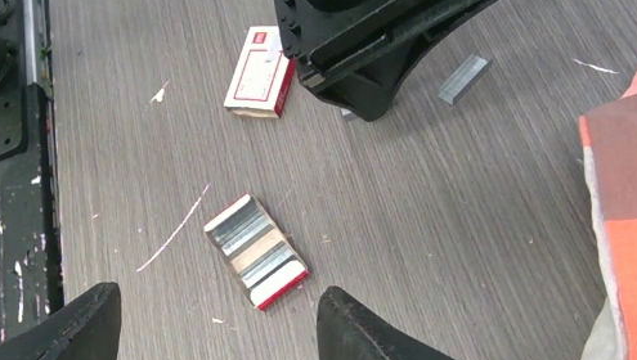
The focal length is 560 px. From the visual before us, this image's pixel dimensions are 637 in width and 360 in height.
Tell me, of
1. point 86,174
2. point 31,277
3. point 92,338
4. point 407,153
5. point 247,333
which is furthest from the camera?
point 86,174

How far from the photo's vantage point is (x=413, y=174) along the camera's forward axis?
0.358 m

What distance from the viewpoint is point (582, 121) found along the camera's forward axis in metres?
0.281

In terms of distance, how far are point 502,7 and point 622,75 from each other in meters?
0.085

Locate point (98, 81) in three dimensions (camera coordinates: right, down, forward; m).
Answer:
(-0.188, -0.085, 0.461)

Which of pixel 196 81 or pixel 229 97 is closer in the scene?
pixel 229 97

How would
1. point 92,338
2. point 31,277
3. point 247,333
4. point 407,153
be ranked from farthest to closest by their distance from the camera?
1. point 31,277
2. point 407,153
3. point 247,333
4. point 92,338

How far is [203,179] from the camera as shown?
15.50 inches

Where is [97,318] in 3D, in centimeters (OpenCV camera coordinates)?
(-4.9, 3.0, 11.5)

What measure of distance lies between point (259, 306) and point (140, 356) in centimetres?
9.0

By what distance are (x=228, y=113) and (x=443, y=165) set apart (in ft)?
0.515

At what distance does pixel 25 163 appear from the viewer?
1.439ft

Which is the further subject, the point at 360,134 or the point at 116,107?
the point at 116,107

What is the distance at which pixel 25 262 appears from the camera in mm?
400

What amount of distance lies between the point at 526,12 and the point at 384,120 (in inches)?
4.39

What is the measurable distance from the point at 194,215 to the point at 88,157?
0.117 meters

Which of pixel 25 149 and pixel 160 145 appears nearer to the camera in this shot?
pixel 160 145

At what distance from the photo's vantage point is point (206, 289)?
356 mm

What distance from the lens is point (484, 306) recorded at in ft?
1.036

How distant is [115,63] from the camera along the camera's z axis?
0.463m

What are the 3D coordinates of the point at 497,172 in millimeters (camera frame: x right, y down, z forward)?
(102, -3, 347)

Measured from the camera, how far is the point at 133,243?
38.5cm

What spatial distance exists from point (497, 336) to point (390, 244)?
0.251 ft
